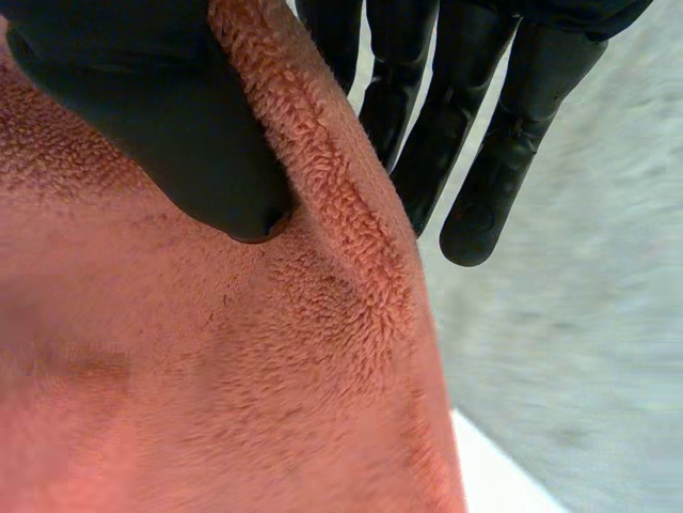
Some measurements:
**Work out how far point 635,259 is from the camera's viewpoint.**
~440 millimeters

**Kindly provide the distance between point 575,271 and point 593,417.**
~159 millimeters

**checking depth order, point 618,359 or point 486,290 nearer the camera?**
Point 618,359

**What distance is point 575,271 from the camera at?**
~471 millimeters

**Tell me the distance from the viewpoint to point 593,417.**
~454 millimeters

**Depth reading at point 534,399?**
~488 millimeters

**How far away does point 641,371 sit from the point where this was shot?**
~431 millimeters

